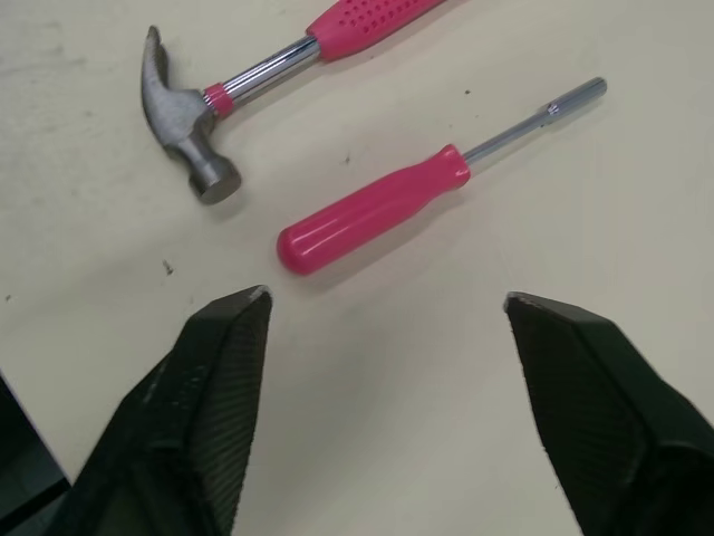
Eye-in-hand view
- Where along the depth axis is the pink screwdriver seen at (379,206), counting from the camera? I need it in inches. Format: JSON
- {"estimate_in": 6.7}
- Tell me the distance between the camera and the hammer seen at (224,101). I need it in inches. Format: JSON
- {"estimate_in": 6.9}
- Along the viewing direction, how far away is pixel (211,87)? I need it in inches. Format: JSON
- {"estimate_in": 6.9}
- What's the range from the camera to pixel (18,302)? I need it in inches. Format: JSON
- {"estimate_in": 6.5}
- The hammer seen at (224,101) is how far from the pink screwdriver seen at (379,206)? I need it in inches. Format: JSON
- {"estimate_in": 3.0}
